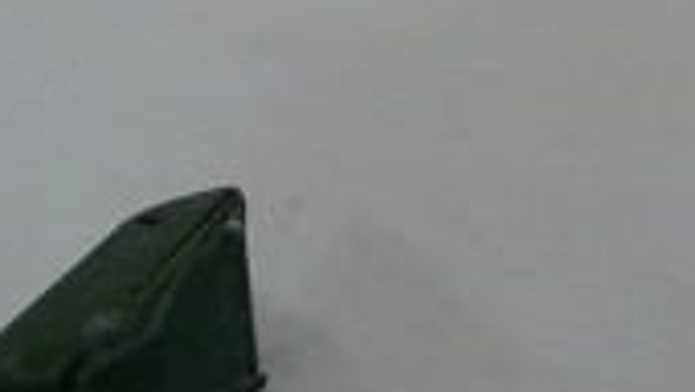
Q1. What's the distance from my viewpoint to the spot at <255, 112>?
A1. 12.3 cm.

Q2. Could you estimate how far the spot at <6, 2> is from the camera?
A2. 14.0 cm.

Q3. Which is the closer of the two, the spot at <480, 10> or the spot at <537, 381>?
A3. The spot at <537, 381>.

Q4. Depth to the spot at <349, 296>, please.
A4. 10.9 cm.

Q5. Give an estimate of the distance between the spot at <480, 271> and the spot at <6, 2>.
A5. 8.2 cm.

